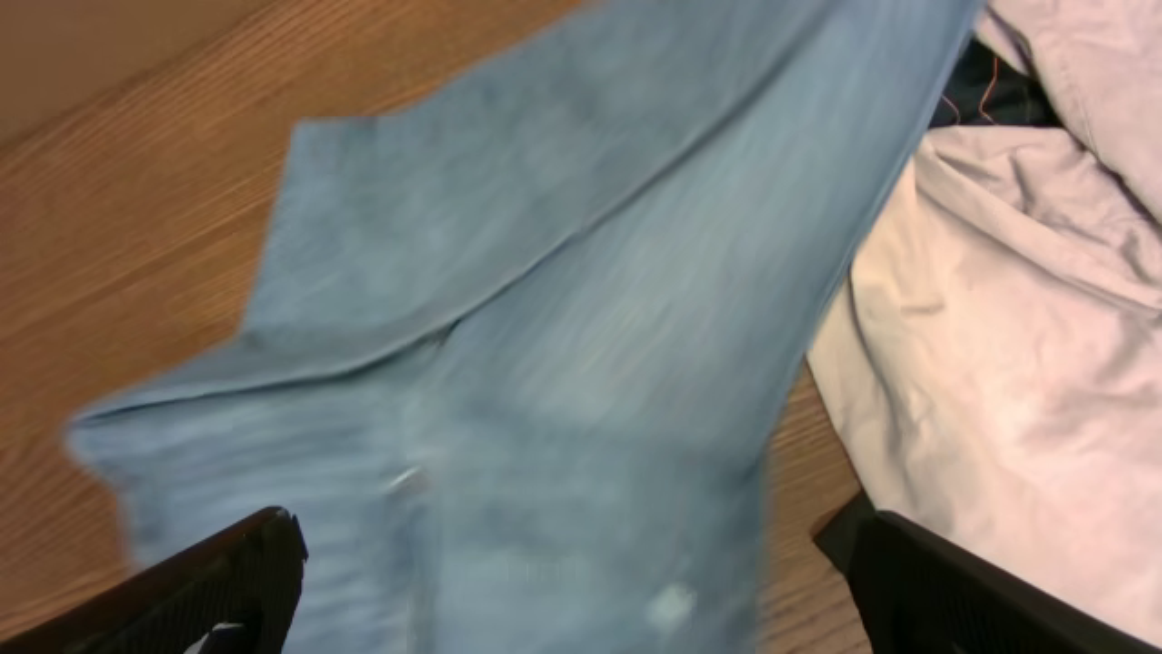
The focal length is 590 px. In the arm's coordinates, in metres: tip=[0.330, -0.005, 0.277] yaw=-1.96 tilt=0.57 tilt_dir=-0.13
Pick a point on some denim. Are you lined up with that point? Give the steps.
Denim: pixel (494, 387)
Spot straight below the gripper: (651, 435)
Error right in the image ≈ -0.101 m
Error up in the image ≈ 0.029 m
Image right, in the arm's axes = (cos(yaw), sin(yaw)) = (cos(-1.96), sin(-1.96)) = (-0.379, -0.925)
Image up, in the arm's axes = (-sin(yaw), cos(yaw)) = (0.925, -0.379)
Move = error right * image right + error up * image up = -0.101 * (-0.379, -0.925) + 0.029 * (0.925, -0.379) = (0.065, 0.082) m
Target = tip + move = (0.330, -0.005) + (0.065, 0.082) = (0.395, 0.077) m
Distance to move = sqrt(0.065^2 + 0.082^2) = 0.105 m
Lined up (within 0.02 m)? 0.105 >= 0.02, so no
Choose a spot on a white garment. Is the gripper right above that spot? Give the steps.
White garment: pixel (986, 356)
Spot straight below the gripper: (651, 435)
Error right in the image ≈ 0.183 m
Error up in the image ≈ 0.046 m
Image right, in the arm's axes = (cos(yaw), sin(yaw)) = (cos(-1.96), sin(-1.96)) = (-0.379, -0.925)
Image up, in the arm's axes = (-sin(yaw), cos(yaw)) = (0.925, -0.379)
Move = error right * image right + error up * image up = 0.183 * (-0.379, -0.925) + 0.046 * (0.925, -0.379) = (-0.027, -0.187) m
Target = tip + move = (0.330, -0.005) + (-0.027, -0.187) = (0.303, -0.192) m
Distance to move = sqrt((-0.027)^2 + (-0.187)^2) = 0.189 m
Lined up (within 0.02 m)? 0.189 >= 0.02, so no
